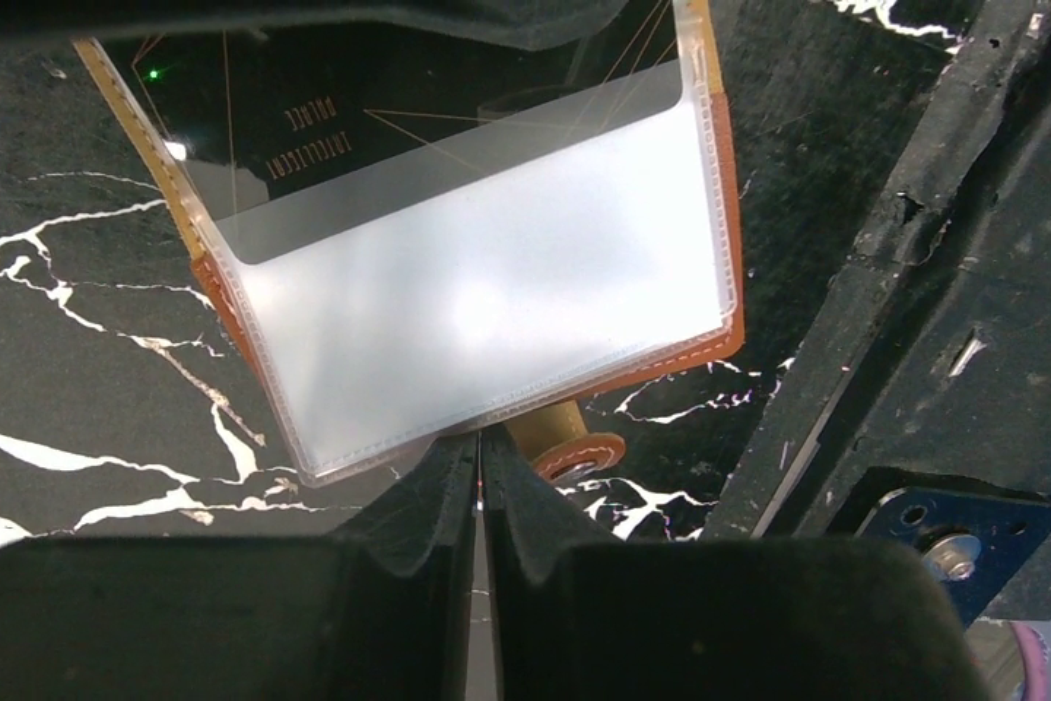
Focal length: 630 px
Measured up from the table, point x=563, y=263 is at 1.8 cm.
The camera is 12.5 cm above the table.
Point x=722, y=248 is 1.9 cm above the table.
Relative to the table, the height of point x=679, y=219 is 1.8 cm.
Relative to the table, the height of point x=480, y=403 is 2.3 cm.
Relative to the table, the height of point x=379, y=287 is 1.5 cm.
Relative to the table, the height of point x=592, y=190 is 1.5 cm.
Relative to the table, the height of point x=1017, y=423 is 0.0 cm.
